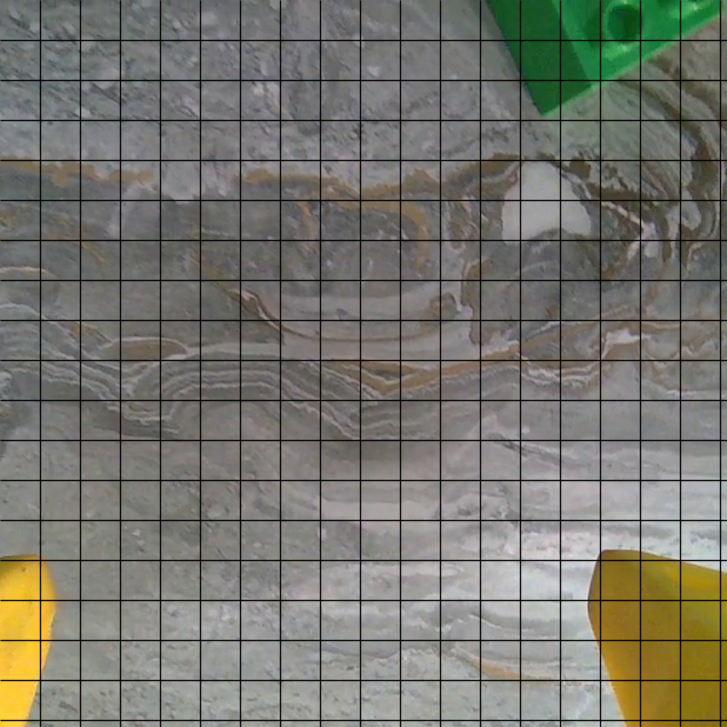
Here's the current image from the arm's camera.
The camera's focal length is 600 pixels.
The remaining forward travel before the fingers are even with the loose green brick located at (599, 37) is 0.056m.
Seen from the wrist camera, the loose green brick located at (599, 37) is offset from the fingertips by 0.052m right.
